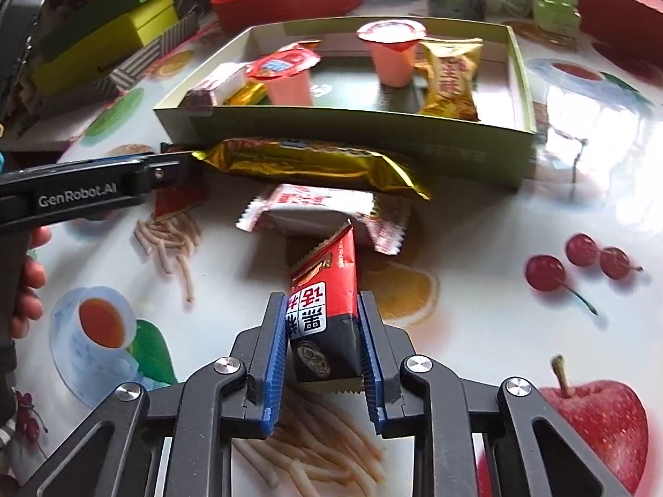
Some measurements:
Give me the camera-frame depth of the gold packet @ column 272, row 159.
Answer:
Around 16.8cm.
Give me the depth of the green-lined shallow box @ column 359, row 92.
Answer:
Around 22.6cm.
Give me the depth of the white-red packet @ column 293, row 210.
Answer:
Around 14.6cm.
